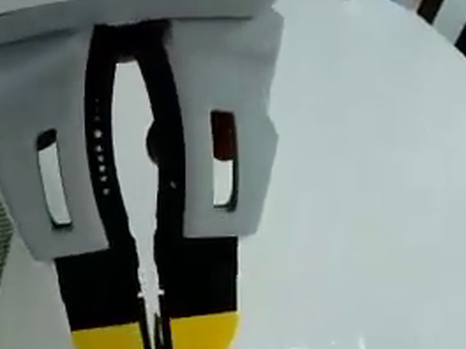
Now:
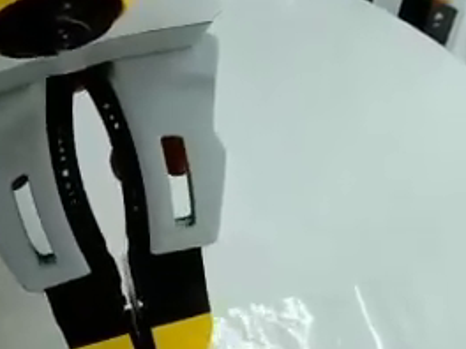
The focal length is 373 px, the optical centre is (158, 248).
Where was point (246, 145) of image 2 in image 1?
[286, 162]
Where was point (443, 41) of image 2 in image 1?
out of view
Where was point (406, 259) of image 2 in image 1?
[421, 317]
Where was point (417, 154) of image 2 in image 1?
[453, 203]
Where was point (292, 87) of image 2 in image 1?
[342, 104]
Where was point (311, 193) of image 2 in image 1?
[343, 228]
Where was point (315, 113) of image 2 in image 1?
[361, 139]
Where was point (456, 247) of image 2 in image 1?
out of view
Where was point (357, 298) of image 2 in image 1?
out of view
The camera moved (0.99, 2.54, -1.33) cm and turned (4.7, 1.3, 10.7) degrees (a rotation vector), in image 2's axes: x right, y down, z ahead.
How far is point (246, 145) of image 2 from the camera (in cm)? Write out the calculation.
Match in image 1: (286, 162)
Lens distortion: too large to triangulate
Depth by eye ≈ 31.7 cm
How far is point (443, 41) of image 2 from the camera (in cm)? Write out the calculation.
Match in image 1: out of view, so can't triangulate
Depth by eye ≈ 157.1 cm
